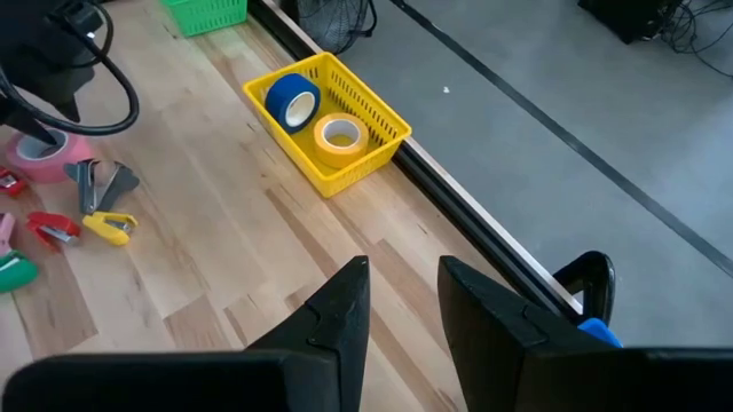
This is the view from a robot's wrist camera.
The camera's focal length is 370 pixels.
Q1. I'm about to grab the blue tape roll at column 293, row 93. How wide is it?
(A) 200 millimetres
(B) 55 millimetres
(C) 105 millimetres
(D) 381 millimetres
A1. B

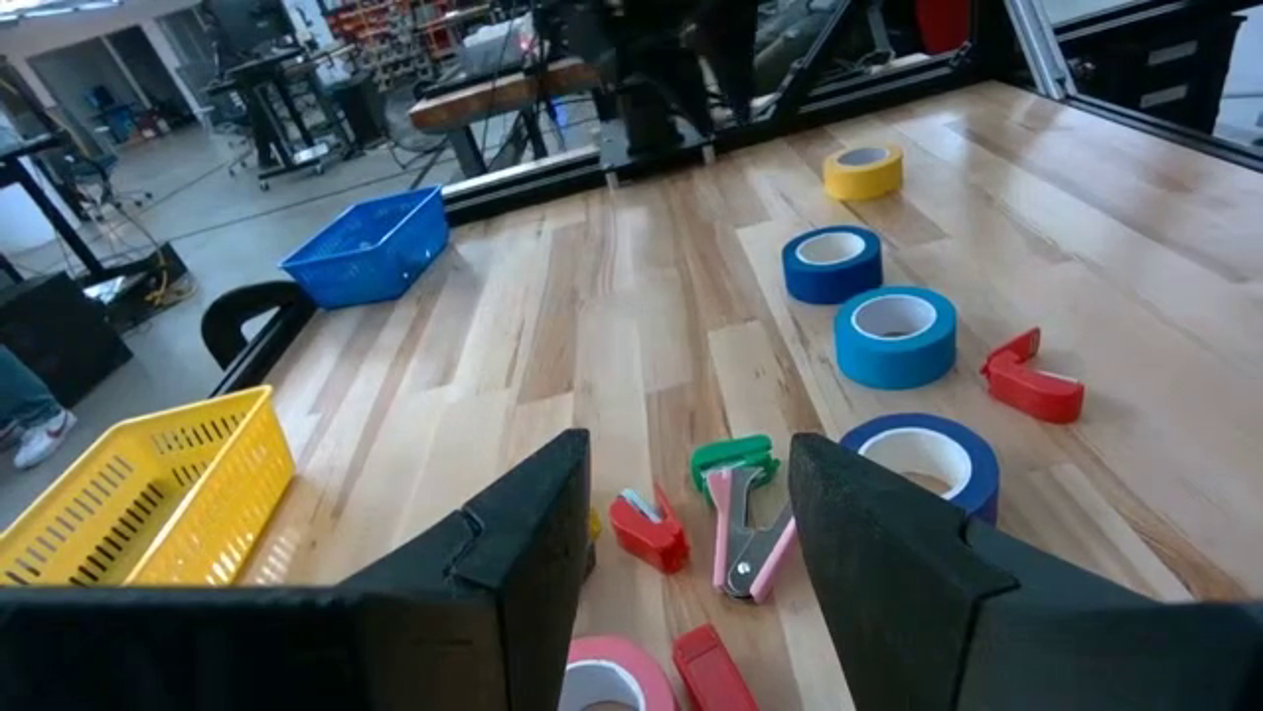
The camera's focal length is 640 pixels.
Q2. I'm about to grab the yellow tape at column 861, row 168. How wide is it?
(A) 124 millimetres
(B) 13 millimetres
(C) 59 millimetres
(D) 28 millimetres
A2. C

